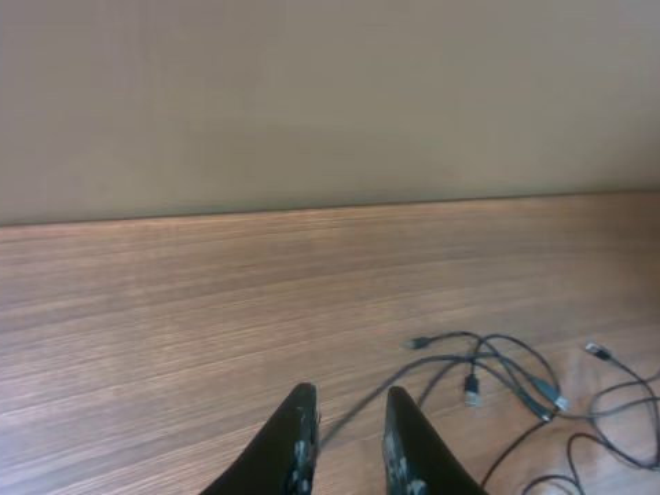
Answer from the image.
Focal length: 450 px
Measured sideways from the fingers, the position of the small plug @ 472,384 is 5 in to the right.
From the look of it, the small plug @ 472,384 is 19 in from the camera.
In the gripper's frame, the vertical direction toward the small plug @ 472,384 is down.
